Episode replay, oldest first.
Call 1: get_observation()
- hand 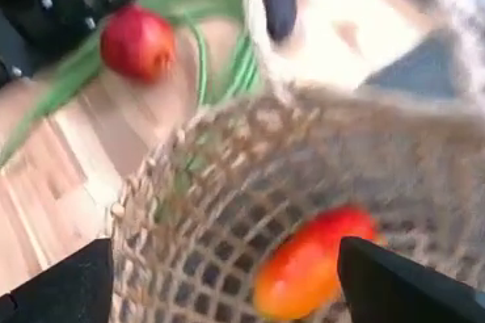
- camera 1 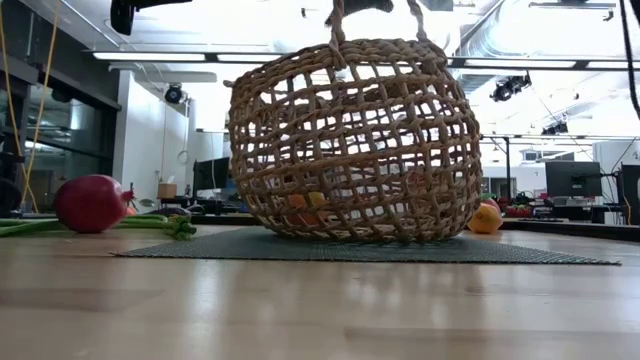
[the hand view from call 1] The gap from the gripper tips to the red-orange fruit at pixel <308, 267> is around 24 centimeters.
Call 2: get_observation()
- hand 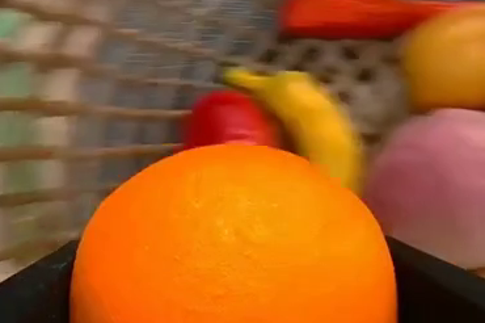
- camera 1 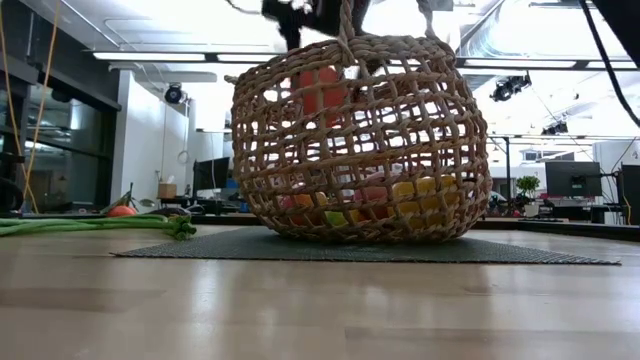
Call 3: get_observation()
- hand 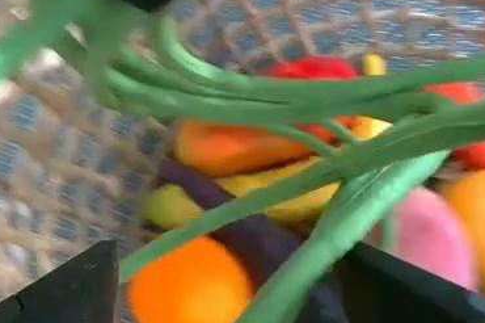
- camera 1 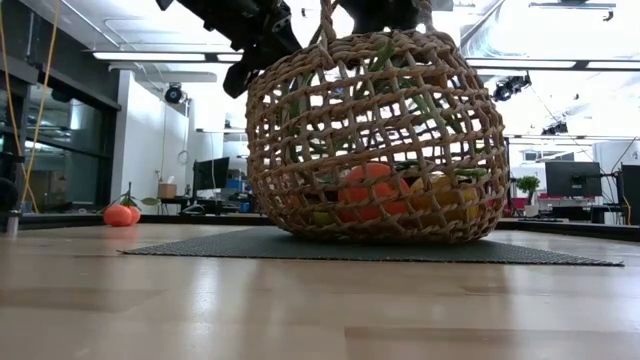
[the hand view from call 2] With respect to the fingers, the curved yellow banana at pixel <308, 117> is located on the right.
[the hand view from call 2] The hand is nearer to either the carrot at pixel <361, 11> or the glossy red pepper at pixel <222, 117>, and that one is the glossy red pepper.
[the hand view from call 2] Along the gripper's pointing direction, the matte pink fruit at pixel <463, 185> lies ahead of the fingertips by 7 centimeters.
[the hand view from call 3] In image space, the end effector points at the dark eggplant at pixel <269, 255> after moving down.
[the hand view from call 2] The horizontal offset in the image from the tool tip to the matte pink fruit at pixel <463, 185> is 10 centimeters right.
